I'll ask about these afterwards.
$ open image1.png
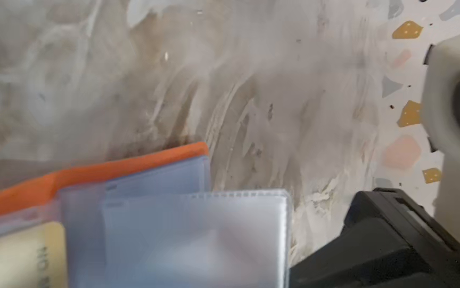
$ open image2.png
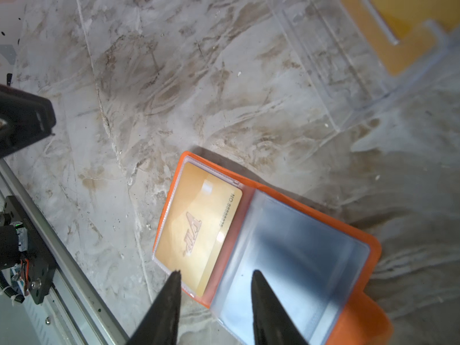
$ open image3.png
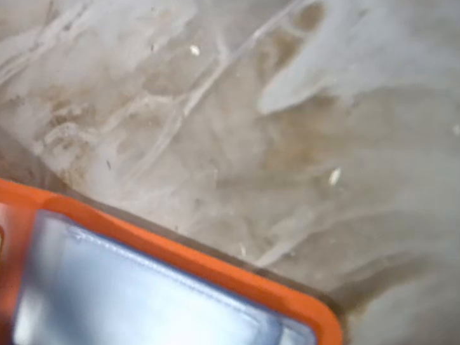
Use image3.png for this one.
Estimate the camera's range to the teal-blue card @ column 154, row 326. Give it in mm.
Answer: About 92 mm from the camera.
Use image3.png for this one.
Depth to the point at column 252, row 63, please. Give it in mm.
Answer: The point at column 252, row 63 sits about 97 mm away.
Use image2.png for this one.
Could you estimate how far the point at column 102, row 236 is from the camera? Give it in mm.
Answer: It's about 221 mm away.
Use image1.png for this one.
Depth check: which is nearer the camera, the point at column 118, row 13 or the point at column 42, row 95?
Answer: The point at column 42, row 95 is nearer.
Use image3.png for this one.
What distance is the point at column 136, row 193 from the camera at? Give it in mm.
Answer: Depth: 103 mm.
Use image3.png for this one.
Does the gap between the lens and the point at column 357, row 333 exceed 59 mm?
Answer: Yep
